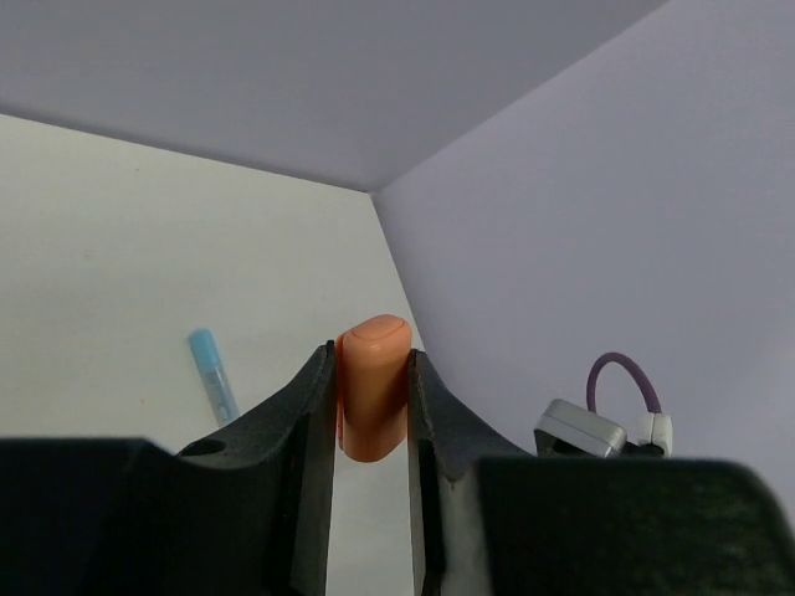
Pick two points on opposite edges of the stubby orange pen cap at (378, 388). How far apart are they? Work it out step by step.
Real size ≈ 1.5 cm
Edges: (339, 388), (406, 388)
Apparent size = 406 − 339 = 67 px
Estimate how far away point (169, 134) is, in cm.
57.1
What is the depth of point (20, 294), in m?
0.414
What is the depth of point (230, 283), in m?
0.593
